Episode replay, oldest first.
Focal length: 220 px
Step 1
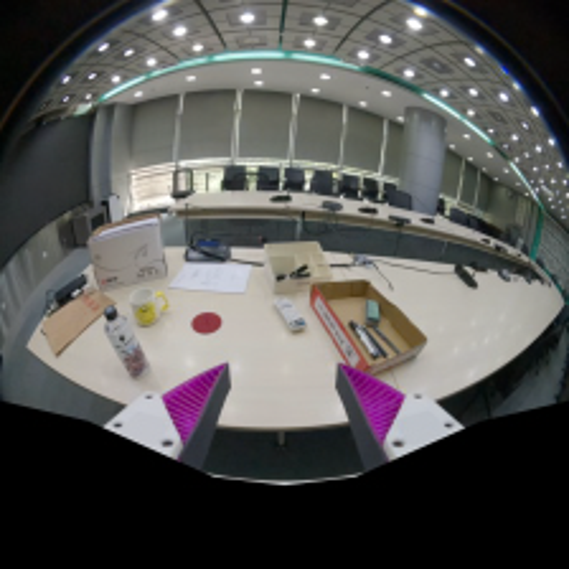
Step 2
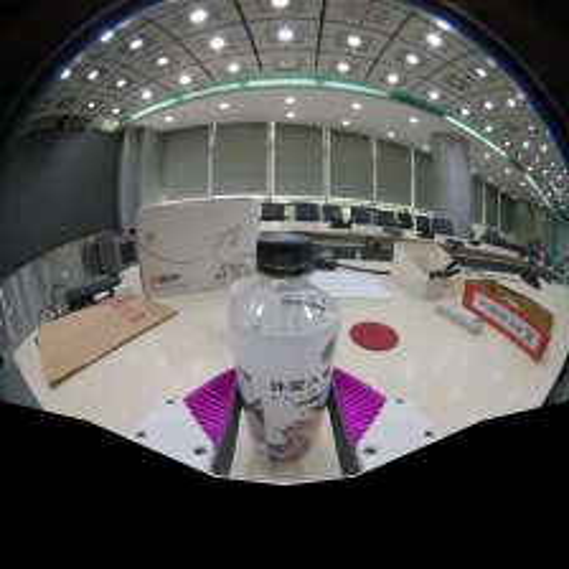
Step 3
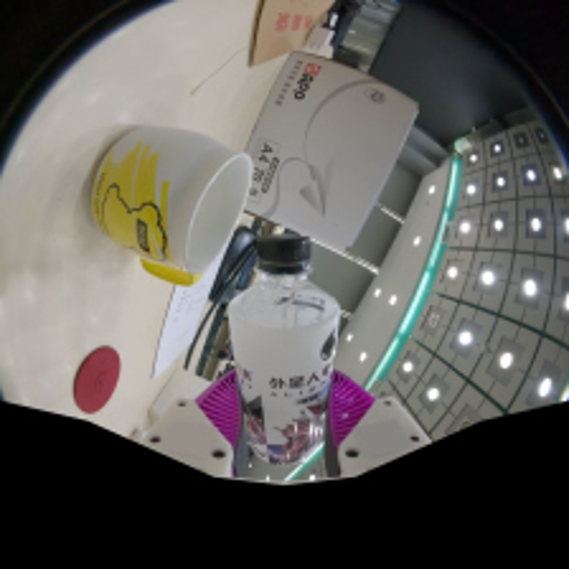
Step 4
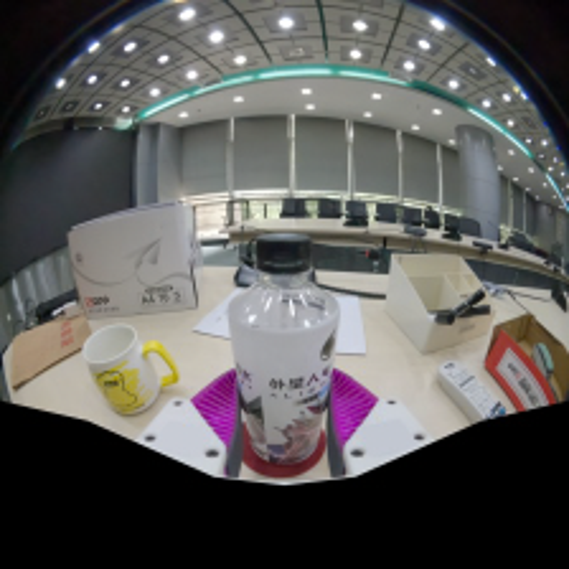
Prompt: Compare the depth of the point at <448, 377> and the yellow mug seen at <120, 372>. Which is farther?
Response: the point at <448, 377>

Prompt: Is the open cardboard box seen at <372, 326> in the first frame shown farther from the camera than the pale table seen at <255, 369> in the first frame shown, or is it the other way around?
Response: the open cardboard box

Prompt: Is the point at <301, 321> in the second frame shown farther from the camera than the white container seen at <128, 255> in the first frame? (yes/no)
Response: no

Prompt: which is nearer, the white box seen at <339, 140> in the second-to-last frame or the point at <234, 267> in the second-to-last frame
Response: the white box seen at <339, 140> in the second-to-last frame

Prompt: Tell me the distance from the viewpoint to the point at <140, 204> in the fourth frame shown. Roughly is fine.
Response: 11ft

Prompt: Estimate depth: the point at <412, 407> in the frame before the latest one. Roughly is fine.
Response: 7ft

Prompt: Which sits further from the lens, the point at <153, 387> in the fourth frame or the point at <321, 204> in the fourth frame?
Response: the point at <321, 204> in the fourth frame

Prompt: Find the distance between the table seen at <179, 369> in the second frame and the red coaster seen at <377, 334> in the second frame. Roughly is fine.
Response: 1ft

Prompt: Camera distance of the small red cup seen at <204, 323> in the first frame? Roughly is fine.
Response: 2ft

